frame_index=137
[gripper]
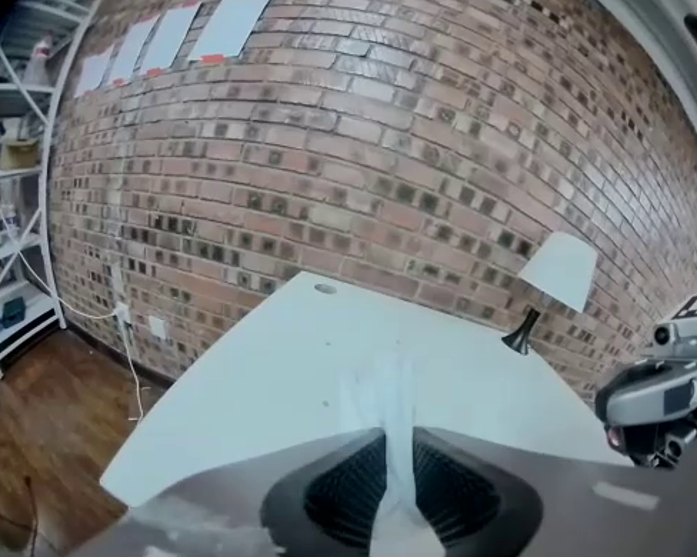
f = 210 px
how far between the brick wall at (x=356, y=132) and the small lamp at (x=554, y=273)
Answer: Approximately 62.9 centimetres
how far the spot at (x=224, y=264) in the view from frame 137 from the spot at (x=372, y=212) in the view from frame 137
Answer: Approximately 48.2 centimetres
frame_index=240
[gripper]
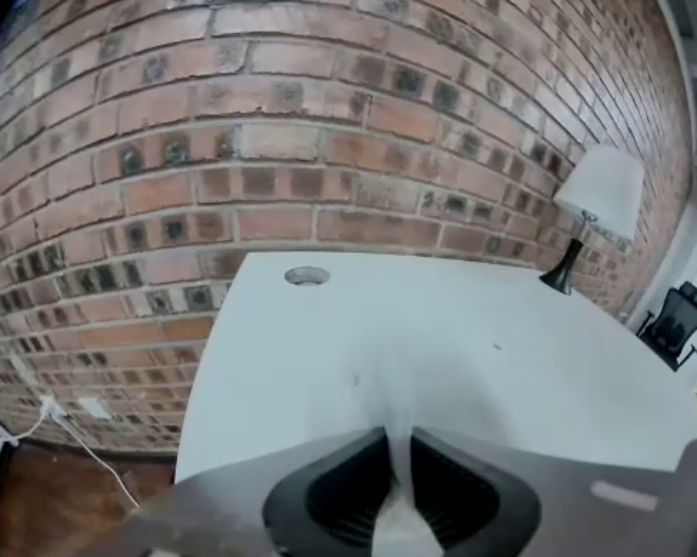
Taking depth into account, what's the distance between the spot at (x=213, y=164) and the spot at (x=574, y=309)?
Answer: Approximately 69.7 centimetres
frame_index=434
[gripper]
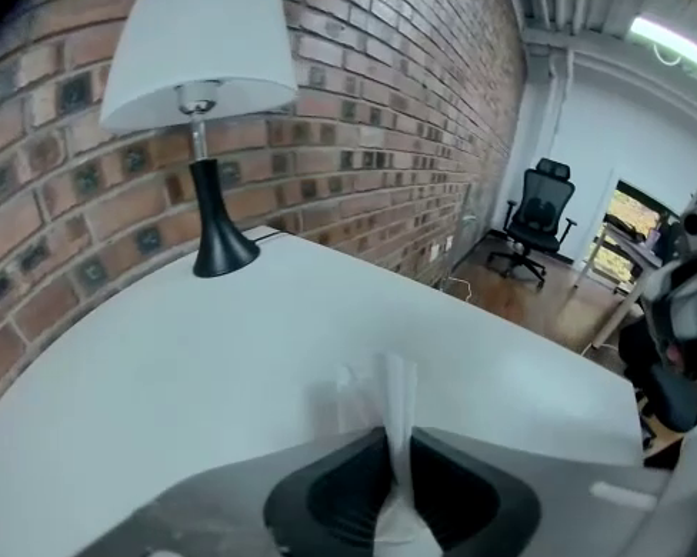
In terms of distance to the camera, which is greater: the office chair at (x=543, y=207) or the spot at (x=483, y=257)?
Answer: The spot at (x=483, y=257)
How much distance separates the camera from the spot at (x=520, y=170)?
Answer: Approximately 211.9 centimetres
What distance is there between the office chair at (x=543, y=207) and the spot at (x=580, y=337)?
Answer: Approximately 123.8 centimetres
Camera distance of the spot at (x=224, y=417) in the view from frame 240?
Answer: Approximately 11.3 centimetres
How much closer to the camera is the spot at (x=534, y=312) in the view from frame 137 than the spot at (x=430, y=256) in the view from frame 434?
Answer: 69.7 centimetres
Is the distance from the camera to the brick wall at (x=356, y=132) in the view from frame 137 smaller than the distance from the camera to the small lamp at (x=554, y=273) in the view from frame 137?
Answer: No
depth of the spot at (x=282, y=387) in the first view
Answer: Approximately 23.2 centimetres
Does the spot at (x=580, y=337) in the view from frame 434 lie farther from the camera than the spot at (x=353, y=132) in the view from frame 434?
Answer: Yes
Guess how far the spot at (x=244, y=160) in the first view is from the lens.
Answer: Approximately 58.9 centimetres
